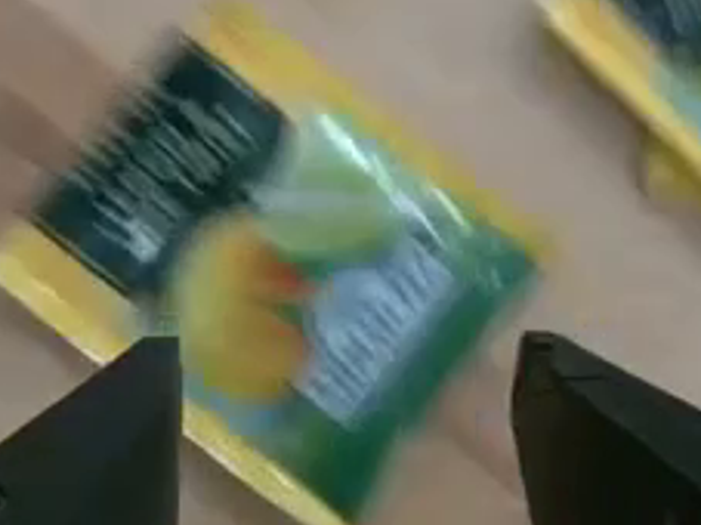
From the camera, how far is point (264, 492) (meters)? 0.167 meters.
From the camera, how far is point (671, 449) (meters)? 0.081 meters.
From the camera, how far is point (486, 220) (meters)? 0.183 meters.
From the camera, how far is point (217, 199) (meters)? 0.176 meters.
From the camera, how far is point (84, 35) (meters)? 0.180 meters.
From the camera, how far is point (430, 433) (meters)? 0.175 meters.
